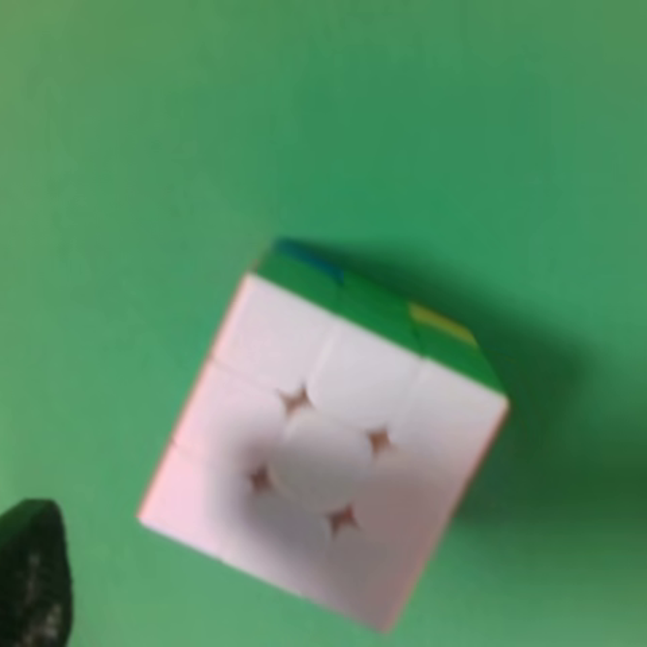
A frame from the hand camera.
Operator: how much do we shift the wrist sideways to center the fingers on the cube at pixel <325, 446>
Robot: 0.3 inches left
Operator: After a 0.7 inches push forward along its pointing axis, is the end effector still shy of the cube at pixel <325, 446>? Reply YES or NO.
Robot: YES
